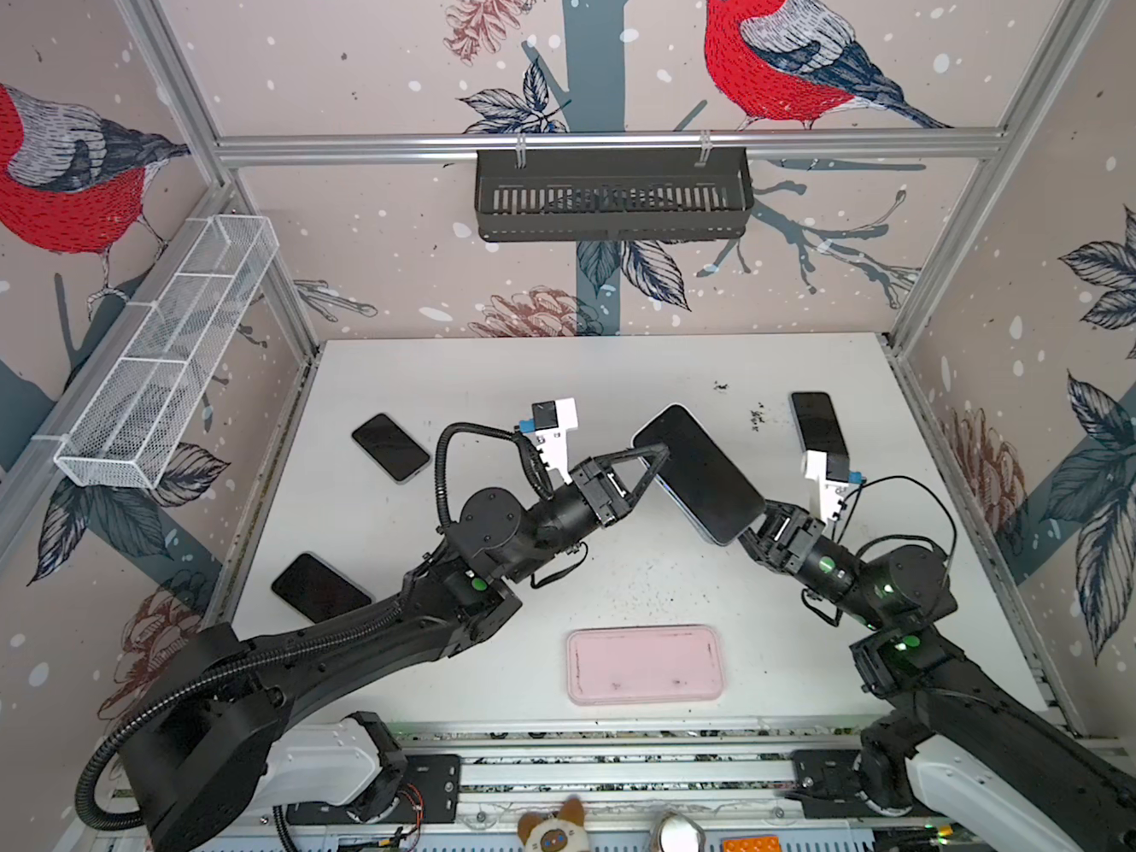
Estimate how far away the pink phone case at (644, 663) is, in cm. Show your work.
Actual size ~ 20.5 cm
Opposite edges: (566, 666), (721, 660)
Apparent size = sqrt((721 - 566)**2 + (666 - 660)**2) = 155 px
Focal length ~ 620 px
Depth = focal length * actual size / apparent size = 620 * 20.5 / 155 = 82.0 cm
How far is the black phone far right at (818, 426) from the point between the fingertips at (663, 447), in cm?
57.2
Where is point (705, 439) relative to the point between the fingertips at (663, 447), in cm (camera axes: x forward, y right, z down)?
0.3, 4.5, -0.8
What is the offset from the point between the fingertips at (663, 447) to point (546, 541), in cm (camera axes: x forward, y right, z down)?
-3.4, -12.2, 9.1
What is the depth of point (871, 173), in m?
1.03
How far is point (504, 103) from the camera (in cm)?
94.9
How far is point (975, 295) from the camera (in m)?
1.06
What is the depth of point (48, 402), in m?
0.68
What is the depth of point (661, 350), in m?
1.25
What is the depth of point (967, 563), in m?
0.94
